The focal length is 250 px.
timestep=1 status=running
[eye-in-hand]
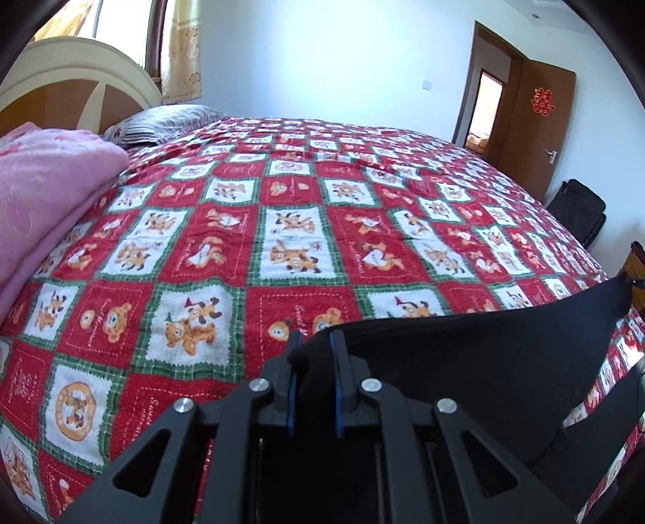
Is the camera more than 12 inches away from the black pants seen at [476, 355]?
No
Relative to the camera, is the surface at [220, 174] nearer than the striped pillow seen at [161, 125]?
Yes
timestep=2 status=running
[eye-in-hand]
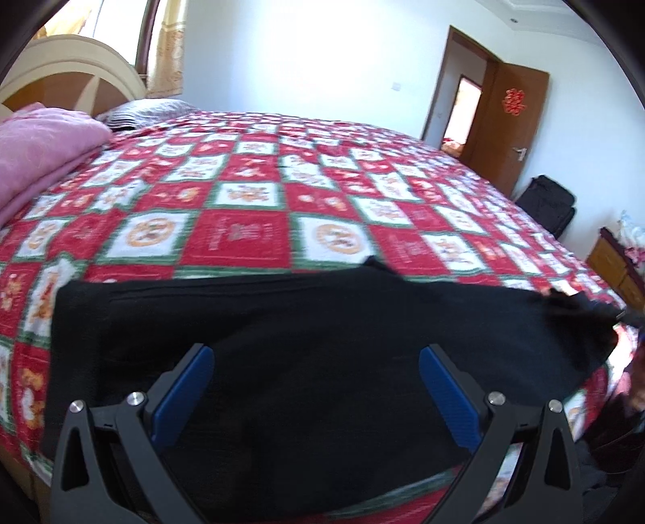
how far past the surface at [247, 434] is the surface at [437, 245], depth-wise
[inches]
8.0 inches
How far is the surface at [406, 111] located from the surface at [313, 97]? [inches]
37.5 inches
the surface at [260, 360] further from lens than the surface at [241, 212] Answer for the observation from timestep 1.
No
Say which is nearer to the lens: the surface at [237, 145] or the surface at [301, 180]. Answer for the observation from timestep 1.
The surface at [301, 180]
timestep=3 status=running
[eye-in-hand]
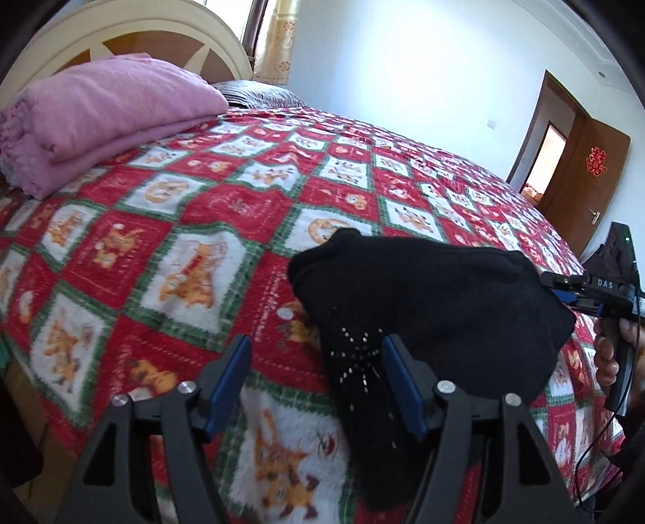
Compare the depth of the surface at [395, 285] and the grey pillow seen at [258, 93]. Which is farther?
The grey pillow seen at [258, 93]
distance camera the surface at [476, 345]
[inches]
5.1 inches
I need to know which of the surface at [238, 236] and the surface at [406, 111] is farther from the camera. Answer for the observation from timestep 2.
The surface at [406, 111]
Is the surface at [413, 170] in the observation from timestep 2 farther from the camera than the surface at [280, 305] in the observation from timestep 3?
Yes
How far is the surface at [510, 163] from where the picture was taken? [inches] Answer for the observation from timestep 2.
75.1 inches
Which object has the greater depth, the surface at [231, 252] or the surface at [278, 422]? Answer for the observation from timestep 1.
The surface at [231, 252]
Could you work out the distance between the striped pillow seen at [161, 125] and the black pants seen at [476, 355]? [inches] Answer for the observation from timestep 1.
40.4 inches
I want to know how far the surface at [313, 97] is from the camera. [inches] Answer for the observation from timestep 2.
76.1 inches
